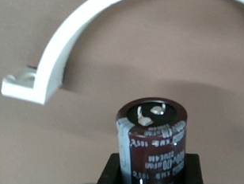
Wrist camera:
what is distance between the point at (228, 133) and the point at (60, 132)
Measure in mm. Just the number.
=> 109
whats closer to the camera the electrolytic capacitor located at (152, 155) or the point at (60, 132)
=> electrolytic capacitor located at (152, 155)
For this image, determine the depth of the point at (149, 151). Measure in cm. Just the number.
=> 12.6
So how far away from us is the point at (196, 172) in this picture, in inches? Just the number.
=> 5.5
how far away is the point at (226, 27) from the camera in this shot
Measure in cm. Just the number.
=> 15.8
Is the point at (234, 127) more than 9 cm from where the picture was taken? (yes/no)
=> Yes
